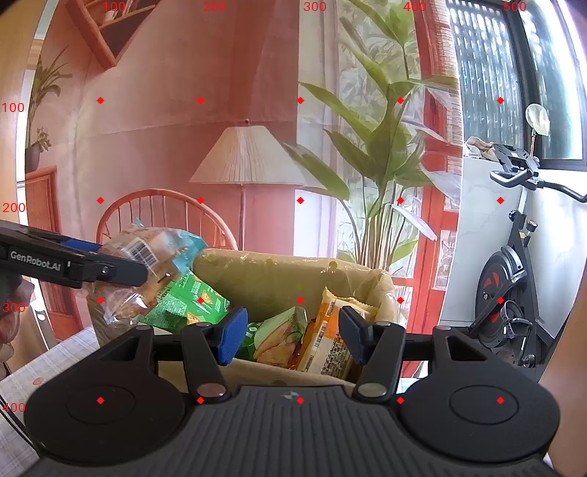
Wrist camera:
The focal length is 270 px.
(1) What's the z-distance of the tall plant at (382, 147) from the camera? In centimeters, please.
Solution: 52.3
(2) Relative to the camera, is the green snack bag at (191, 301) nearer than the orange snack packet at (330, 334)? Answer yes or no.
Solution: no
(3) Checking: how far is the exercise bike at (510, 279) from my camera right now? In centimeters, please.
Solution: 88.9
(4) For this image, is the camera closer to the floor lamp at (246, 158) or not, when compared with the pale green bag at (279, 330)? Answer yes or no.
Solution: no
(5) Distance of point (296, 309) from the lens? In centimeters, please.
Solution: 28.7
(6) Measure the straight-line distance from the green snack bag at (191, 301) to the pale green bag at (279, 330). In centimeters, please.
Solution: 10.8
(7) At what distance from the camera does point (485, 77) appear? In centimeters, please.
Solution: 123.1
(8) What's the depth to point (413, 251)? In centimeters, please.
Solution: 57.3
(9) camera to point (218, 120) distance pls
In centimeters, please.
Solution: 51.0
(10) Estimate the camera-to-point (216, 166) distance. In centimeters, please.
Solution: 53.5
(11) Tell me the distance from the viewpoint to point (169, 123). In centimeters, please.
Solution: 50.9
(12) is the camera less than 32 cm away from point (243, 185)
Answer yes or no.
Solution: no
